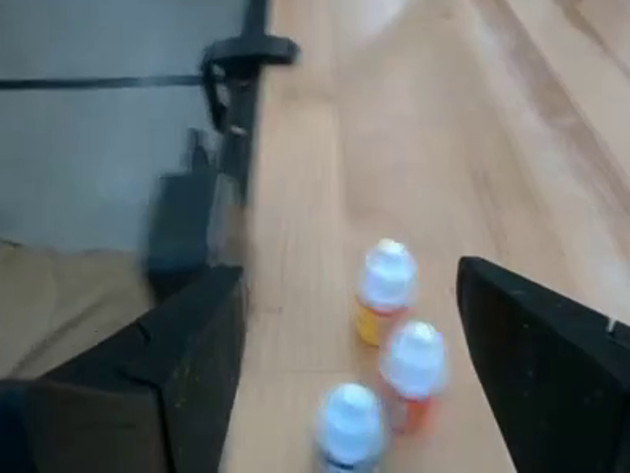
Query: Discarding the one that sits lower in the picture, which of the white-capped bottle at (386,296) or the white cap at (414,368) is kept?
Result: the white-capped bottle
Query: Where, left or right, would the white cap at (414,368) be in a left-right mirrored copy of the picture?
Result: left
Query: If you pan a magnifier upward starting at the photo's bottom edge, which of the white-capped bottle at (386,296) or the white cap at (414,368) does it pass over first?
Result: the white cap
